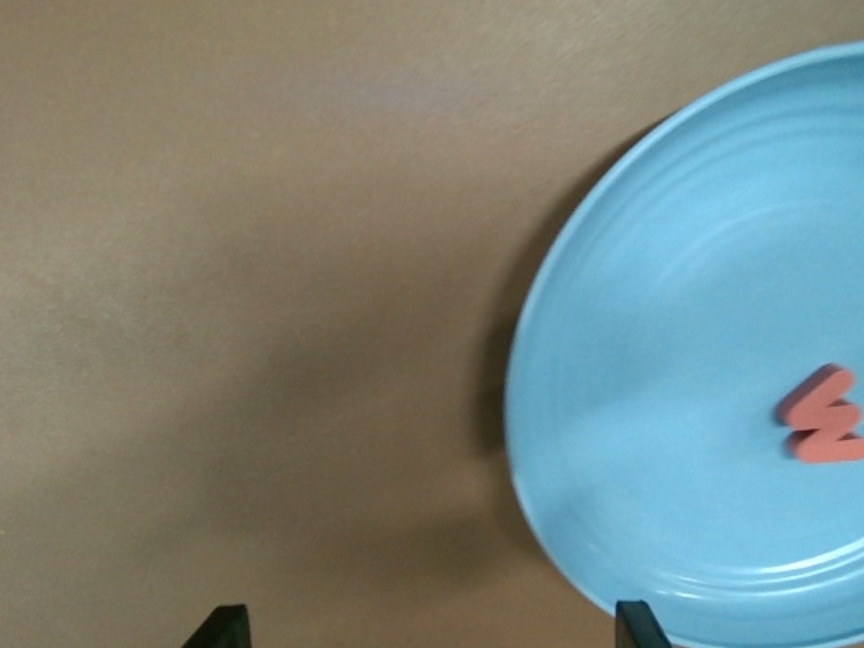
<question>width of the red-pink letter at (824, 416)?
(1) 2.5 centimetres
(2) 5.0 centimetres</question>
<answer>(1) 2.5 centimetres</answer>
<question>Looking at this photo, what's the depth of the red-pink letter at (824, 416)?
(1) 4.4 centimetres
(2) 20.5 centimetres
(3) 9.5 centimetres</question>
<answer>(2) 20.5 centimetres</answer>
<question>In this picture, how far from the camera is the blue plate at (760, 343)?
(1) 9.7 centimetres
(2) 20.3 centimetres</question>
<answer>(2) 20.3 centimetres</answer>
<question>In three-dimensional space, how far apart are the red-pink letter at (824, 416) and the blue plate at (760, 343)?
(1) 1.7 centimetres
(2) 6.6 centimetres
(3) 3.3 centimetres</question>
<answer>(3) 3.3 centimetres</answer>
